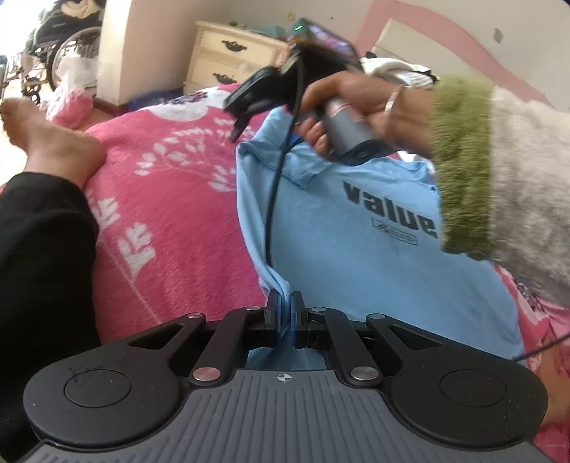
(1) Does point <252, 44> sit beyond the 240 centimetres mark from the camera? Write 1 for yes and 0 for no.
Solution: 0
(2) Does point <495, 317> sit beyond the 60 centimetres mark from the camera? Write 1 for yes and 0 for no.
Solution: 0
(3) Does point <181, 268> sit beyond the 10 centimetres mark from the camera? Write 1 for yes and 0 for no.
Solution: 1
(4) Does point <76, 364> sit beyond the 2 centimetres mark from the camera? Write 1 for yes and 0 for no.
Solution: 1
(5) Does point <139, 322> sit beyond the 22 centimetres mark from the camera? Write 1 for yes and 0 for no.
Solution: 0
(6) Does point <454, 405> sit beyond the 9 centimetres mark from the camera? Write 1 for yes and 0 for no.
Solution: 0
